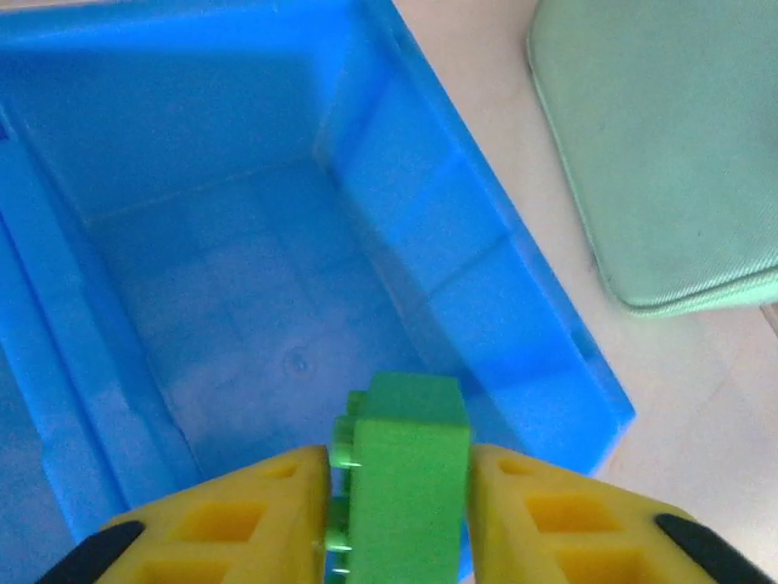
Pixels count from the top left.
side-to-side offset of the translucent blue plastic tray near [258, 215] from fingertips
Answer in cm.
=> 7.5 centimeters left.
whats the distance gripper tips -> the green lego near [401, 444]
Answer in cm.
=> 2.0 centimeters.
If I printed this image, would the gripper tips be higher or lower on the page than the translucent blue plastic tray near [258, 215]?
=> Lower.
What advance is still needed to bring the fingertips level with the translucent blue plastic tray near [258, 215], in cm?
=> 18.3 centimeters.
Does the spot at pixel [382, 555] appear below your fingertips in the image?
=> Yes.
